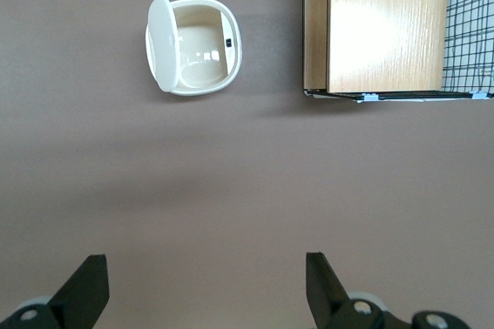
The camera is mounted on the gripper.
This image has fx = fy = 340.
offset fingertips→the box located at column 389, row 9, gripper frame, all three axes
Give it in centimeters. 21.3 centimetres to the right / 18.1 centimetres up / 30.5 centimetres forward
